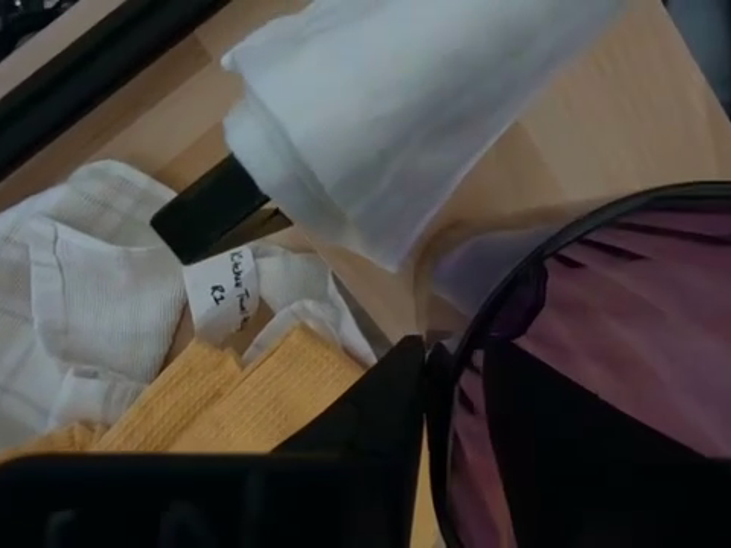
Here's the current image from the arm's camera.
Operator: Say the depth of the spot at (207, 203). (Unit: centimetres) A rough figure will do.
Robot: about 9 centimetres
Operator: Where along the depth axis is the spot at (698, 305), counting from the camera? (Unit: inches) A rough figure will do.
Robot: about 4 inches
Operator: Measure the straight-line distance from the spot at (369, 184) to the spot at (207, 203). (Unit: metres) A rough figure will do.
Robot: about 0.03 metres
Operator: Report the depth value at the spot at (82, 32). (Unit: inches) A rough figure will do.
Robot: about 10 inches
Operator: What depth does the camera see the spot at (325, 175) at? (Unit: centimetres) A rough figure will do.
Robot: about 9 centimetres
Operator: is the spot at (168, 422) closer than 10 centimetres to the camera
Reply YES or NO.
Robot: NO
